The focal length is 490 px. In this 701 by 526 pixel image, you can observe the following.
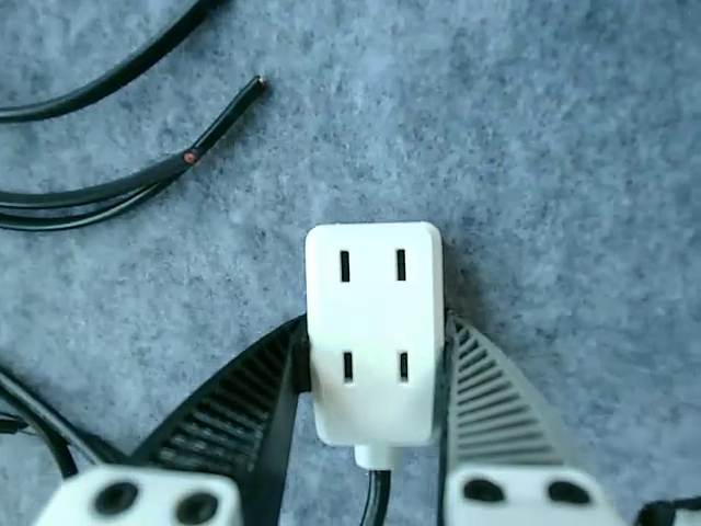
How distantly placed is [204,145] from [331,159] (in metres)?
0.032

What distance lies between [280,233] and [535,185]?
0.062 metres

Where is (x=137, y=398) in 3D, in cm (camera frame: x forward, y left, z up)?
(15.5, 6.6, -4.2)

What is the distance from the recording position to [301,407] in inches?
5.62

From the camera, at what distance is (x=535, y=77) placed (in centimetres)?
10.5

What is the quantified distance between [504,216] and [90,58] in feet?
0.358

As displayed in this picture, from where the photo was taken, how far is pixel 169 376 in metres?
0.150

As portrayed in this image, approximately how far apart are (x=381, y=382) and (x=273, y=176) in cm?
5.7

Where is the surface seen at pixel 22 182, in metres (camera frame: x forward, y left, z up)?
(0.140, 0.093, 0.023)

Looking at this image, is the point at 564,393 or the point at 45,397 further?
the point at 45,397

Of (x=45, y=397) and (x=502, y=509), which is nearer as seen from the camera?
(x=502, y=509)

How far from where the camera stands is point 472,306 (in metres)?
0.122

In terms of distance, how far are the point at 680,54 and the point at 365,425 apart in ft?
0.335

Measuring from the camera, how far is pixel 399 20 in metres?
0.107

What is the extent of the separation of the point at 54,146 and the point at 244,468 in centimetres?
10.4

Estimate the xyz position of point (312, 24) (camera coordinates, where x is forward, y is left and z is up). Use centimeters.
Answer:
(11.1, 0.8, 5.4)

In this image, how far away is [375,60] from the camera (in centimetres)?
11.0

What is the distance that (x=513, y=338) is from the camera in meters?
0.122

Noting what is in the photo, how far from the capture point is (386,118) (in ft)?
0.373

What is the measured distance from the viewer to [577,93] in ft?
0.340

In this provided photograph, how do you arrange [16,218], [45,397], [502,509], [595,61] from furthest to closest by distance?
[45,397], [16,218], [595,61], [502,509]

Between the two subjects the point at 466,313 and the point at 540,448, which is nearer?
the point at 540,448

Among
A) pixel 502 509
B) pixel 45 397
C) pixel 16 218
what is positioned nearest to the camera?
pixel 502 509
